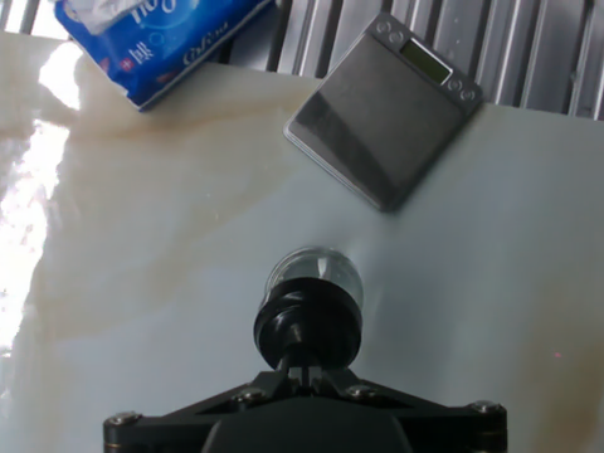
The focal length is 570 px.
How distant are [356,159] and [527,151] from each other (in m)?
0.138

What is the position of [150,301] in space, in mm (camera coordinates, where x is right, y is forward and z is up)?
(-118, 447, -58)

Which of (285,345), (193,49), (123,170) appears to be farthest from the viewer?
(123,170)

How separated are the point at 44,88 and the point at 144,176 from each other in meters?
0.107

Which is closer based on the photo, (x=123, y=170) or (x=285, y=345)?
(x=285, y=345)

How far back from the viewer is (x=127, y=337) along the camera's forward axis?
0.446 m

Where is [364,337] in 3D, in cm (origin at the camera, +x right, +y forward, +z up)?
(4.8, 44.1, -8.7)

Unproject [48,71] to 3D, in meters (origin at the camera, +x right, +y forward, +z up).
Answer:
(-0.202, 0.460, 0.124)

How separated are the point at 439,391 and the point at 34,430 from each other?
311 mm

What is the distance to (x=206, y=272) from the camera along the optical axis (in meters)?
0.447

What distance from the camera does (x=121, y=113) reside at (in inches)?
17.97

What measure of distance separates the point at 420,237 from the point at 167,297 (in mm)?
204

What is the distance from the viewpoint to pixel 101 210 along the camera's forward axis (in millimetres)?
452

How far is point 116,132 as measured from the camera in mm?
456

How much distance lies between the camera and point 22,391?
17.52 inches

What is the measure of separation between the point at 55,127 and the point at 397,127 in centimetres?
26.9

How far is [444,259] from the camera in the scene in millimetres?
443

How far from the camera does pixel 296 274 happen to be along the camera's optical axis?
0.309m

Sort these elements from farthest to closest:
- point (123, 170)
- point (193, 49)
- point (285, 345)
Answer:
point (123, 170) → point (193, 49) → point (285, 345)

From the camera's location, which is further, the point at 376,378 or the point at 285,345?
the point at 376,378

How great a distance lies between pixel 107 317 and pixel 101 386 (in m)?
0.053

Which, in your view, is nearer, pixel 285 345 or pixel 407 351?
pixel 285 345

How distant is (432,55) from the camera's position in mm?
442
